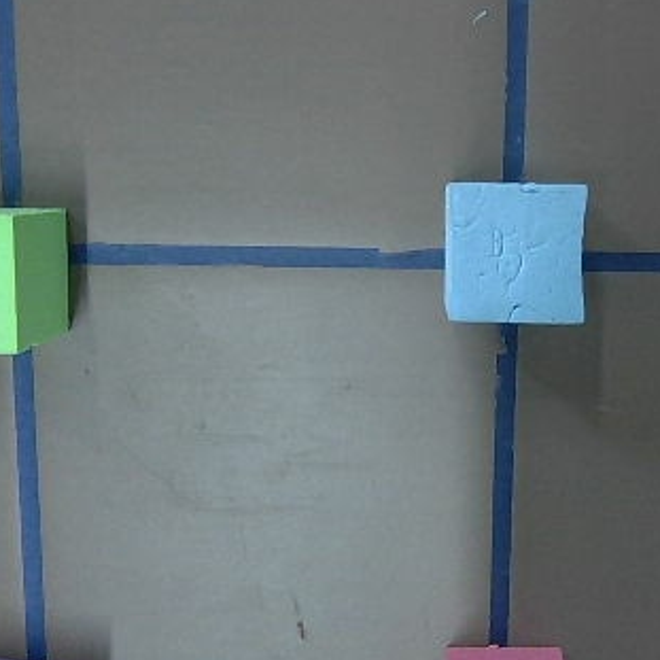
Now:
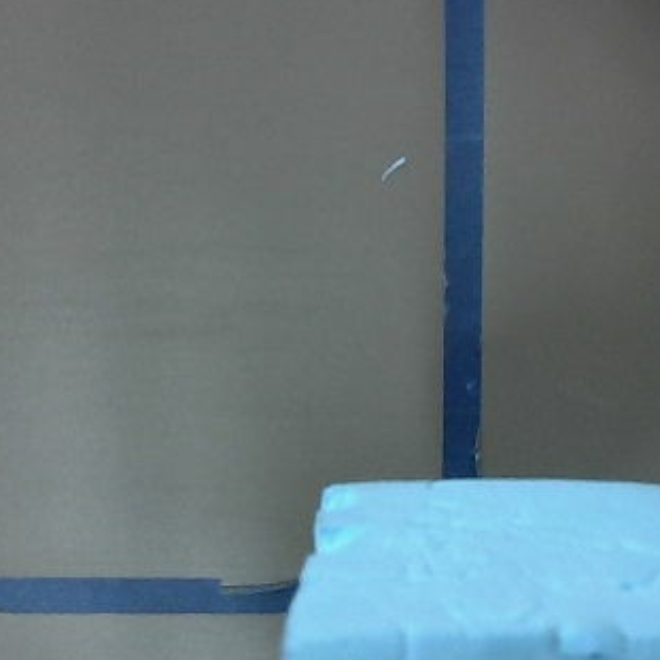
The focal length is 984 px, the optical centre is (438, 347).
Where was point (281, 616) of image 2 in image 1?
[411, 270]
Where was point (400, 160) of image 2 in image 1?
[483, 12]
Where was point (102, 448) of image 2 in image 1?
[317, 172]
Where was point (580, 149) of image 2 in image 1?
[580, 8]
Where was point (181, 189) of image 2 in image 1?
[364, 28]
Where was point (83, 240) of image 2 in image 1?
[311, 55]
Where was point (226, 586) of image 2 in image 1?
[381, 252]
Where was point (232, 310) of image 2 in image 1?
[390, 95]
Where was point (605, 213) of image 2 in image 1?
[594, 43]
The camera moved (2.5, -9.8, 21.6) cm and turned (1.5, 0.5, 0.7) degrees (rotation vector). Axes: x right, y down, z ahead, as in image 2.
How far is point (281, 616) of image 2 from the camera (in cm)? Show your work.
Same point in image 1: (411, 270)
Lens distortion: small
Without the rotation = (411, 270) rotated by (-1.5, -0.5, -0.7) degrees = (402, 296)
Shift in y = 296 − 616 = -320 px
Pixels from centre = 296 − 347 = -51 px
Depth = (focal length × move down − pixels from centre × move ahead) ÷ shift = (984 × (-9.8) − (-51) × 21.6) ÷ (-320) = (-9643.2 − (-1101.6)) ÷ (-320) = -8541.6 ÷ (-320) = 26.7 cm
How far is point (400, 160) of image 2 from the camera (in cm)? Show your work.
Same point in image 1: (483, 12)
Lens distortion: small
Without the rotation = (483, 12) rotated by (-1.5, -0.5, -0.7) degrees = (470, 40)
Shift in y = 40 − 160 = -120 px
Pixels from centre = 40 − 347 = -307 px
Depth = (focal length × move down − pixels from centre × move ahead) ÷ shift = (984 × (-9.8) − (-307) × 21.6) ÷ (-120) = (-9643.2 − (-6631.2)) ÷ (-120) = -3012 ÷ (-120) = 25.1 cm
